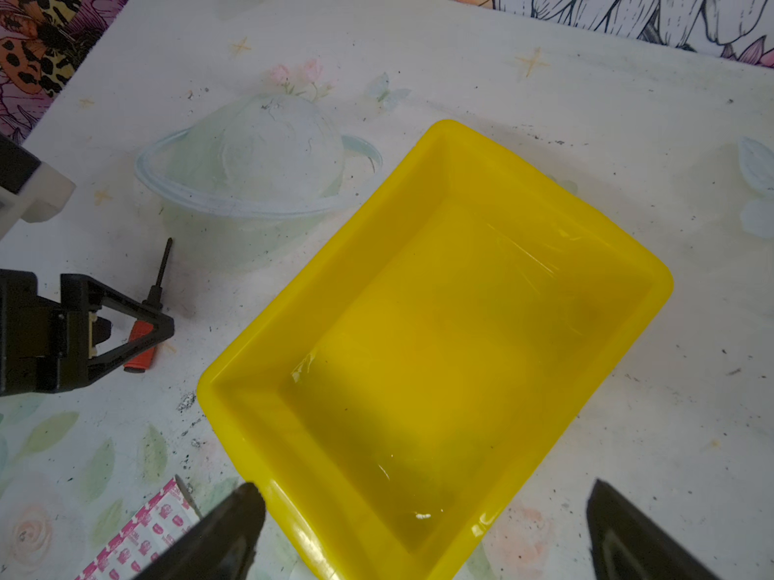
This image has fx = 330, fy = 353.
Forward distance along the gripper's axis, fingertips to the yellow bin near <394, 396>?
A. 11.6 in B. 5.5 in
B
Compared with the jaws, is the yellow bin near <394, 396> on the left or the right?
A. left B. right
A
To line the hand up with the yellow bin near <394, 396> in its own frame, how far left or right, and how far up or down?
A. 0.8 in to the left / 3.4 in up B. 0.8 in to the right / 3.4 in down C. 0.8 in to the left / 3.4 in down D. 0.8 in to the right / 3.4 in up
C
